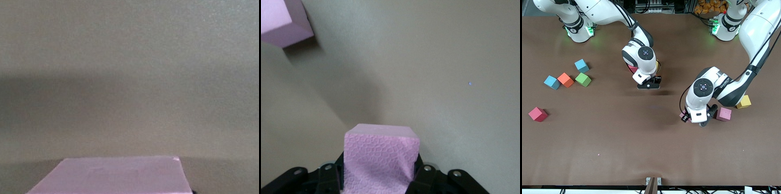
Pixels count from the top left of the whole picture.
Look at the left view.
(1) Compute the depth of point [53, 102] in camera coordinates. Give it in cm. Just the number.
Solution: 17.6
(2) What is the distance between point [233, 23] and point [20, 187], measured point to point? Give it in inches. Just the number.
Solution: 5.5
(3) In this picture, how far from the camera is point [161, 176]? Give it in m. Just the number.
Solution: 0.137
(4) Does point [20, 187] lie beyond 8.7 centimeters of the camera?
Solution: Yes.
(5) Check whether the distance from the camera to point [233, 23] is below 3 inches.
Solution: No.
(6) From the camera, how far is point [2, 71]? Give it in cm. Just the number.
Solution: 17.4
